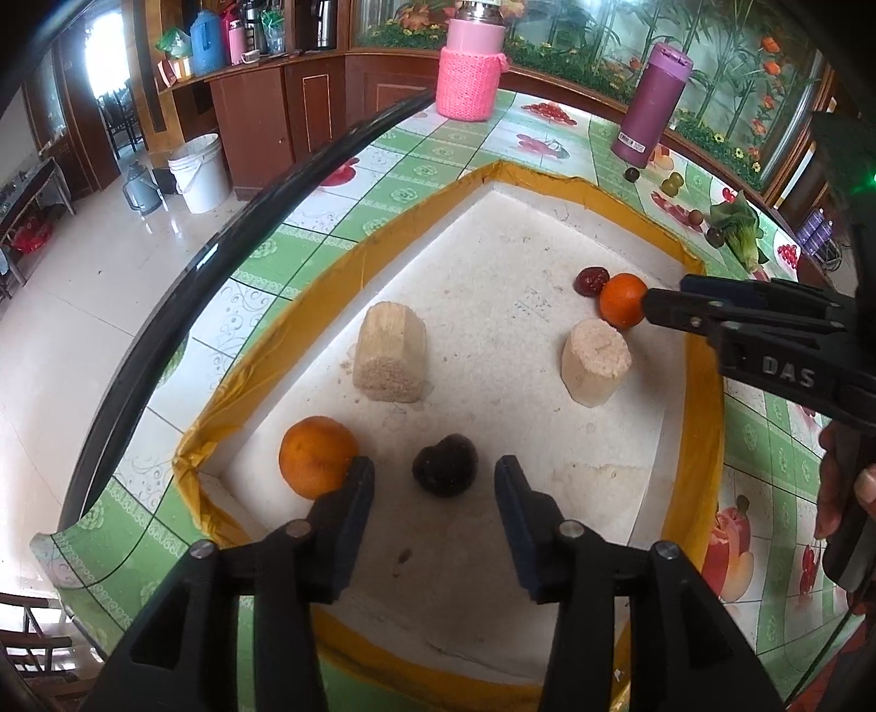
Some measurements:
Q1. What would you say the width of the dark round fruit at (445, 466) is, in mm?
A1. Around 26 millimeters across.

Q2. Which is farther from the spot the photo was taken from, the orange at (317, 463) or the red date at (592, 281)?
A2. The red date lies farther out.

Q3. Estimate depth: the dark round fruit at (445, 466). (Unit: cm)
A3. The dark round fruit at (445, 466) sits about 12.5 centimeters away.

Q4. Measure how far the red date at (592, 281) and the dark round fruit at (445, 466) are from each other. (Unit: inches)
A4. Straight line: 6.0 inches.

